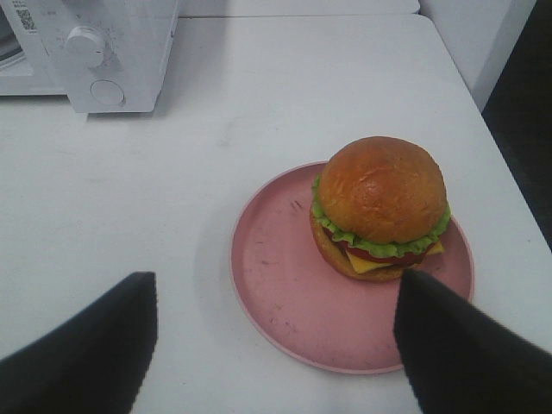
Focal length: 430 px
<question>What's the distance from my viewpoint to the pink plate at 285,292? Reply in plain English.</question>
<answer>Looks like 0.377 m.</answer>
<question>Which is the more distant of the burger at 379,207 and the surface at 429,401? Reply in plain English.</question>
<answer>The burger at 379,207 is further.</answer>
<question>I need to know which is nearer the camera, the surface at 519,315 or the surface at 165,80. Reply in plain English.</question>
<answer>The surface at 519,315, by the look of it.</answer>
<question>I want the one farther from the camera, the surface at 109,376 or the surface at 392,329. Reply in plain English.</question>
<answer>The surface at 392,329 is the more distant one.</answer>
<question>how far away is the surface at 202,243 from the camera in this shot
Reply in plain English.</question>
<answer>It's 0.416 m away.</answer>
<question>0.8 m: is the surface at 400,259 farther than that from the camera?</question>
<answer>No.</answer>
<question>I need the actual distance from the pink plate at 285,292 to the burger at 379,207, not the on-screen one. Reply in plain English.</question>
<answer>Roughly 0.116 m in a straight line.</answer>
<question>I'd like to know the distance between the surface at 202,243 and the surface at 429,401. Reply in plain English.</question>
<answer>Best guess: 0.333 m.</answer>
